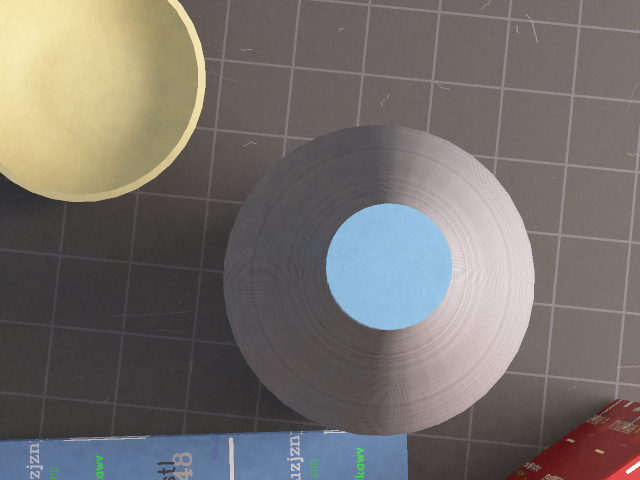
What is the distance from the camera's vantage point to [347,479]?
70.3 cm

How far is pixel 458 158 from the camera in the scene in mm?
487

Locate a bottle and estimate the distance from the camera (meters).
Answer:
[378, 280], 0.413 meters

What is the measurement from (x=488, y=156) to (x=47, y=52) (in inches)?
7.44

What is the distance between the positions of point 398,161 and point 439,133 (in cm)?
26.1

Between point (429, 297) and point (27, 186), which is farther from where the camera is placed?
point (27, 186)

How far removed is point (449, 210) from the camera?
0.46 meters

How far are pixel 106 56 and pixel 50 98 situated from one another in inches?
1.15

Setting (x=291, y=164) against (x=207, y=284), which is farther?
(x=207, y=284)

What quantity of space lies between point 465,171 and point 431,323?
5.8cm

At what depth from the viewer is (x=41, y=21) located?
72.3 cm

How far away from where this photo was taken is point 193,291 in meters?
0.72

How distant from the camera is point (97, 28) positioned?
727 millimetres

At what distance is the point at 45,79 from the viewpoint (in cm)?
72.6

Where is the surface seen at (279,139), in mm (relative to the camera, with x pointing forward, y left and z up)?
(728, 17, 42)

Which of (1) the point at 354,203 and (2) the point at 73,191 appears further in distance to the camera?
(2) the point at 73,191

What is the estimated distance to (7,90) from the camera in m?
0.72

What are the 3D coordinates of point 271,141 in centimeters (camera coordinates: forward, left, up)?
(72.8, 2.0, 4.1)
